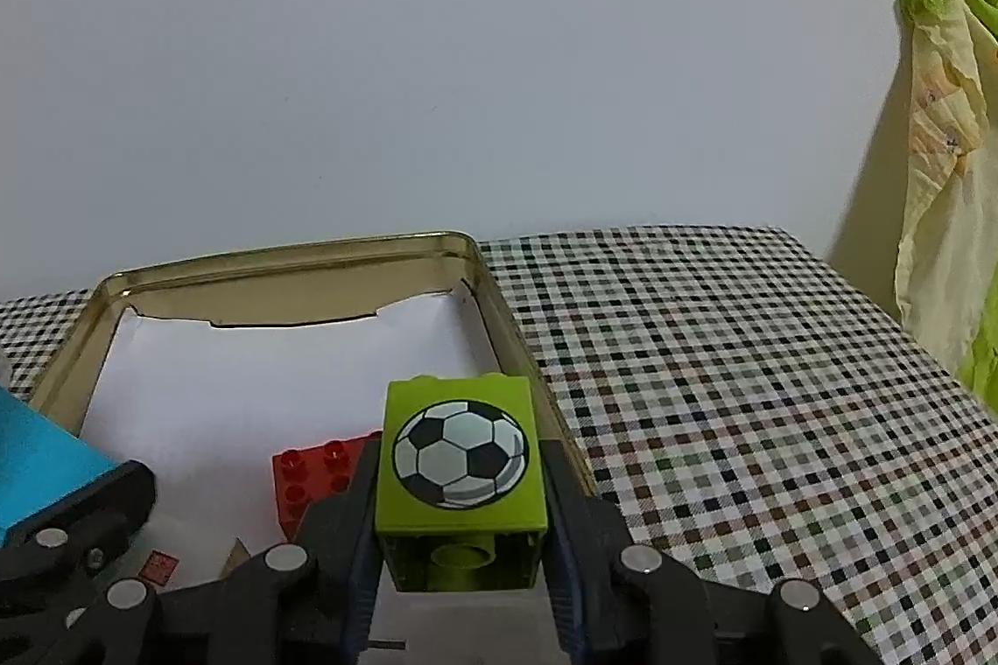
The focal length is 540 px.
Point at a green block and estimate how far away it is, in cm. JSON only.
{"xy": [459, 498], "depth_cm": 9.3}
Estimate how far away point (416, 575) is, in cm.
10.4
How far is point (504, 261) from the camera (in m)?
0.335
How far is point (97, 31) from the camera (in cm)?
24.1
